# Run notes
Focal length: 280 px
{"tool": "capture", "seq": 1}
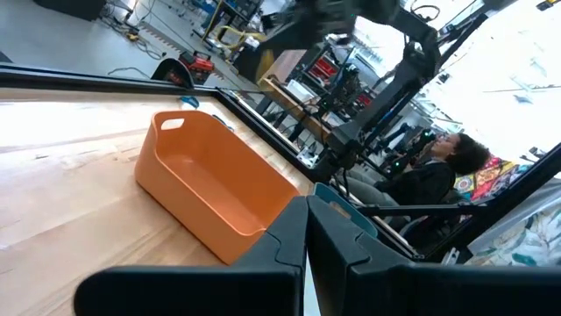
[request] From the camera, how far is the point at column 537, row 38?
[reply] I'd say 355 cm.
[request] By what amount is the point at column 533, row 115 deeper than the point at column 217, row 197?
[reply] Something like 330 cm.
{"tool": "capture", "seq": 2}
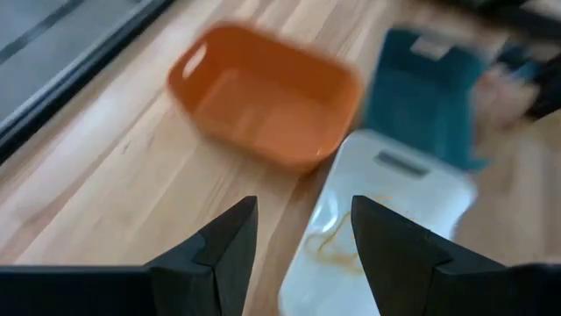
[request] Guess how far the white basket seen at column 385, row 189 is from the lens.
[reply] It's roughly 35 cm from the lens.
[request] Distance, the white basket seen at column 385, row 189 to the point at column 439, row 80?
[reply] About 21 cm apart.
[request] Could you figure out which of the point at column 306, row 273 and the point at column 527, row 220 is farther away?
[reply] The point at column 527, row 220, it's more distant.
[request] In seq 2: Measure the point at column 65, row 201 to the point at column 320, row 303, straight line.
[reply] Around 30 cm.
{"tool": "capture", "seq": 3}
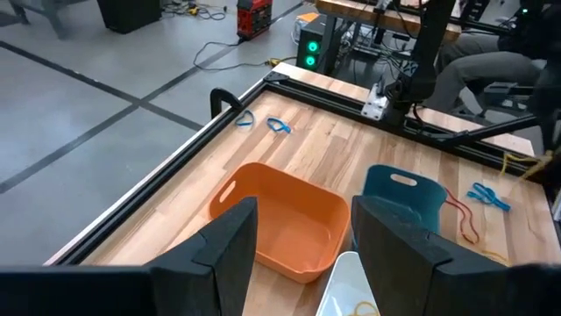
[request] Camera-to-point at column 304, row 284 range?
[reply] Maybe 44 cm.
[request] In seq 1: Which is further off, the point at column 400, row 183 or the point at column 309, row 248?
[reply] The point at column 400, row 183 is deeper.
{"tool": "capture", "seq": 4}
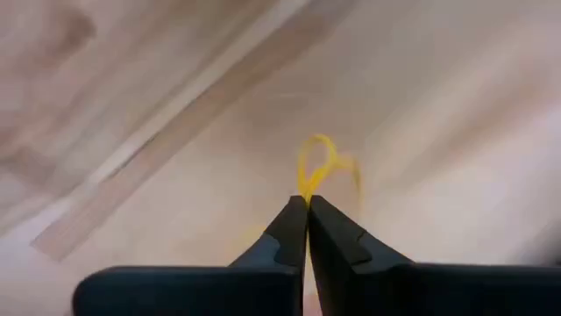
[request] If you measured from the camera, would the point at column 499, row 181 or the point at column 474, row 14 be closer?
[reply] the point at column 474, row 14
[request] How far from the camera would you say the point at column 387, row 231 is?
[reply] I'd estimate 18 cm.
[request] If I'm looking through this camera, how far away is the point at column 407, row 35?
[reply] It's roughly 14 cm from the lens.
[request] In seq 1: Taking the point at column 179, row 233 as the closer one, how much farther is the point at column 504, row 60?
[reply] The point at column 504, row 60 is farther by 343 cm.
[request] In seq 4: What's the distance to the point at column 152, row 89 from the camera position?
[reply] Somewhere near 13 cm.
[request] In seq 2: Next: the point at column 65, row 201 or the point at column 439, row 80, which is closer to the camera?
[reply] The point at column 65, row 201, by the look of it.
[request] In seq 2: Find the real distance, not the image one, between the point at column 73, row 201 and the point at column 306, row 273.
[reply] My estimate is 27 cm.
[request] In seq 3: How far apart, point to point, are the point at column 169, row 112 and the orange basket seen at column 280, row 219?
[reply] About 200 cm.
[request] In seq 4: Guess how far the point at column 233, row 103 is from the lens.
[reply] The depth is 13 cm.
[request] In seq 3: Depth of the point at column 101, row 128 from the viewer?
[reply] About 203 cm from the camera.
